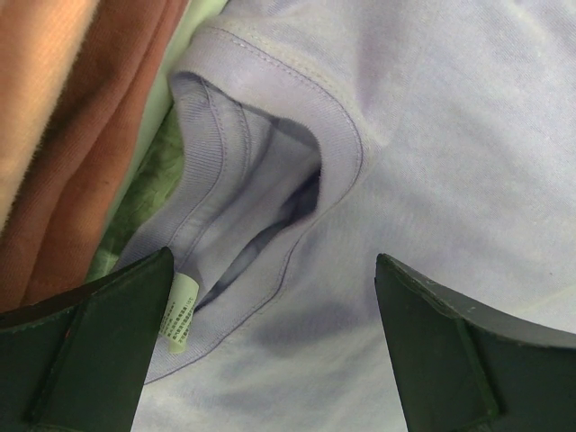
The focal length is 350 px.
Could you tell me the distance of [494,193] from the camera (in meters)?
0.172

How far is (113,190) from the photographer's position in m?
0.113

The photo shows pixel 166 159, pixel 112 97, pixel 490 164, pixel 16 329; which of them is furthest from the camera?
pixel 490 164

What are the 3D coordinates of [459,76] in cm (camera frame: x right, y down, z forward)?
(7.7, -6.3, 15.6)

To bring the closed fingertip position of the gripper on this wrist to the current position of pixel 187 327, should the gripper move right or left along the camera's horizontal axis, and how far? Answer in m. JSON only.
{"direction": "left", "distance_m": 0.037}

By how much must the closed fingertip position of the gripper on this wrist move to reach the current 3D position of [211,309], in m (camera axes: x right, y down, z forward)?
(-0.030, 0.025, 0.017)

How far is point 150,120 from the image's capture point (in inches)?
5.18

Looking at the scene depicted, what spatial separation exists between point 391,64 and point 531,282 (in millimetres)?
138

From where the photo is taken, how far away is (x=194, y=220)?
0.146 metres

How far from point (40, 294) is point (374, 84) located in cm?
14.6

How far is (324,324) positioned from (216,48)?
0.134m

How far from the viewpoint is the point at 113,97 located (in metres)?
0.099

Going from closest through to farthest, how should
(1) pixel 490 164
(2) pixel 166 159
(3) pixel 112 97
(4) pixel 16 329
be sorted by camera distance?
(4) pixel 16 329
(3) pixel 112 97
(2) pixel 166 159
(1) pixel 490 164

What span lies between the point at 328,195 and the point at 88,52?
99 mm

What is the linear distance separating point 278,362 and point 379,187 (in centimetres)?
10.1

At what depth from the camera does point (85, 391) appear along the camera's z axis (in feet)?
0.284

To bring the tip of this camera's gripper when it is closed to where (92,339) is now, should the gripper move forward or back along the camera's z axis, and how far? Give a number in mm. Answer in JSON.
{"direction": "back", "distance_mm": 61}

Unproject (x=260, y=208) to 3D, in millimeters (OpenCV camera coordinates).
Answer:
(-11, -4, 153)

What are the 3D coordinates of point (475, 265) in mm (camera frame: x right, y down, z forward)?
(98, 25, 181)

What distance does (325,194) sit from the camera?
0.152 metres

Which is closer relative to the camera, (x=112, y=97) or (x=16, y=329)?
(x=16, y=329)

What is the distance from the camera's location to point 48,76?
0.209 feet

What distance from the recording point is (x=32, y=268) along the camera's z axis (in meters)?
0.103

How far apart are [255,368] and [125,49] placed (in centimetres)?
15.1

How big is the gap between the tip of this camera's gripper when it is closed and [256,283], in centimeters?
2.4

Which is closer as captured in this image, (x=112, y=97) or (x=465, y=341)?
(x=465, y=341)
